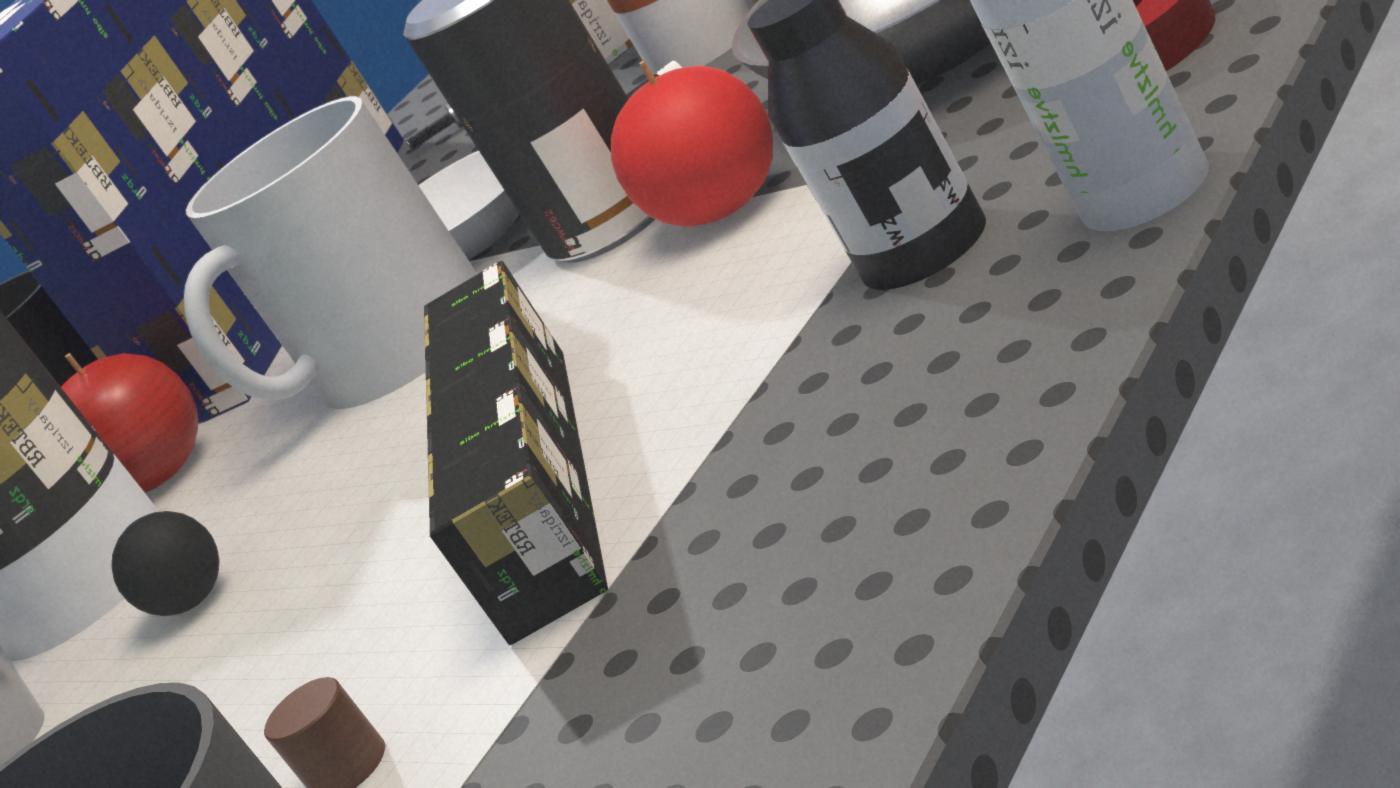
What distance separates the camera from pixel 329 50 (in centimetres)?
114.7

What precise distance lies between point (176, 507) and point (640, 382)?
10.12 inches

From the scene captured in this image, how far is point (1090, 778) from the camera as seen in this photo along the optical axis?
1419 millimetres

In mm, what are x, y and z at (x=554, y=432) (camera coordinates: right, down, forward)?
(-49, 13, 677)

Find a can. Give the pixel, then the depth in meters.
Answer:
(534, 114), 0.828 meters

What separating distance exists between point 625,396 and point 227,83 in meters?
0.404

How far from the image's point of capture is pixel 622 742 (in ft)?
1.792

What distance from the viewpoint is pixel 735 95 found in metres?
0.796

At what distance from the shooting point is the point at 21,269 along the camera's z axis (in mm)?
3461

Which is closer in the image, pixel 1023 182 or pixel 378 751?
pixel 378 751

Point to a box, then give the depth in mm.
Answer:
(506, 458), 618 mm

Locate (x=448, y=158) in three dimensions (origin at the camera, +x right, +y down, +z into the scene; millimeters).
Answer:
(-138, -129, 1112)

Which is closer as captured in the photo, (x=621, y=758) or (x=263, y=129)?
(x=621, y=758)

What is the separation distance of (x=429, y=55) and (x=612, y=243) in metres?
0.109

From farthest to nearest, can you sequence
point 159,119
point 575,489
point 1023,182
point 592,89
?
point 159,119
point 592,89
point 1023,182
point 575,489

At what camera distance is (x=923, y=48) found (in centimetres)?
79.0

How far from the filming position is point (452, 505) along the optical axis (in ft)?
2.003

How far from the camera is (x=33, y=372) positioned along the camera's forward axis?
0.811 metres

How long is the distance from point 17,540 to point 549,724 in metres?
0.320
